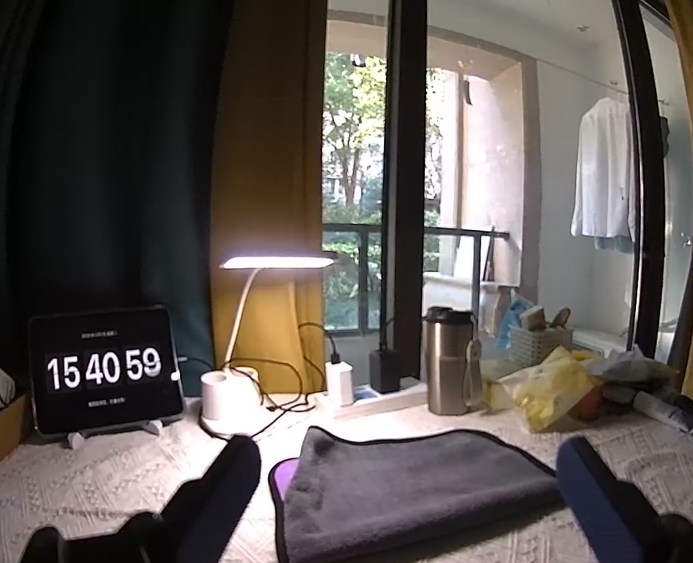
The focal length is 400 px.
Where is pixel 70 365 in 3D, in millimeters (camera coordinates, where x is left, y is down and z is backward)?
(422, 106, -483)

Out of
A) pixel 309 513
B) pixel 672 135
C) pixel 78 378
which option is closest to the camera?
pixel 309 513

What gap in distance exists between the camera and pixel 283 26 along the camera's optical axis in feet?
1.77

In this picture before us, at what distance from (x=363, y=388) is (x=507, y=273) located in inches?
83.08

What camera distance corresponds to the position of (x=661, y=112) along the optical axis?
5.647ft

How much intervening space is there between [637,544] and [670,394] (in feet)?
2.23

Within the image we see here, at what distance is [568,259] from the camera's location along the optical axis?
7.809 ft

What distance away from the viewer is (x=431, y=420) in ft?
1.86

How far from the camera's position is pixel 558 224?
2.35 meters

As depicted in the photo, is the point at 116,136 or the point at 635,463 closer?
the point at 635,463

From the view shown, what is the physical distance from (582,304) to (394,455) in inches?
99.99

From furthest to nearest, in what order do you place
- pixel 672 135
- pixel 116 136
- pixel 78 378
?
pixel 672 135 → pixel 116 136 → pixel 78 378

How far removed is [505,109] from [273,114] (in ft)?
7.85

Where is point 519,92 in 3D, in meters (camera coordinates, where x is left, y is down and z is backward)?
(-1.088, -1.308, -2.267)

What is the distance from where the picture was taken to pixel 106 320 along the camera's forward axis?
1.778 feet

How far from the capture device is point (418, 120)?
772mm

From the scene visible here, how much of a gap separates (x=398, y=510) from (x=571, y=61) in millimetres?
3015

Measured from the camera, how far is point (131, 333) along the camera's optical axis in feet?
1.83

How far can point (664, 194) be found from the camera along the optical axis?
95.2cm

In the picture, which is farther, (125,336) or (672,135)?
(672,135)

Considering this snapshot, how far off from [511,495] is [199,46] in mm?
740

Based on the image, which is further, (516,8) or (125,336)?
(516,8)

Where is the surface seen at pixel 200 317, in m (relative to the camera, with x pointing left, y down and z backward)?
(0.240, 0.053, -0.618)
